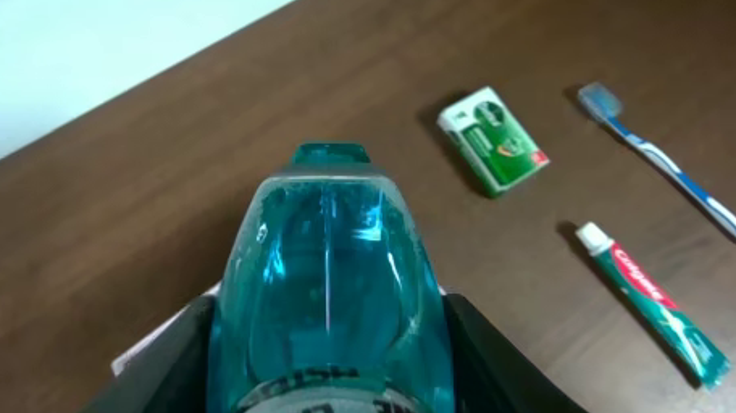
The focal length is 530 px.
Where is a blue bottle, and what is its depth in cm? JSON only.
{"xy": [328, 344], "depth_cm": 7.1}
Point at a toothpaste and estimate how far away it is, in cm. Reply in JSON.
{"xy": [686, 339], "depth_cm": 40.3}
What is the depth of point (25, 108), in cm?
45.2
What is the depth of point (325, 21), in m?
0.55
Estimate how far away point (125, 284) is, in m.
0.43
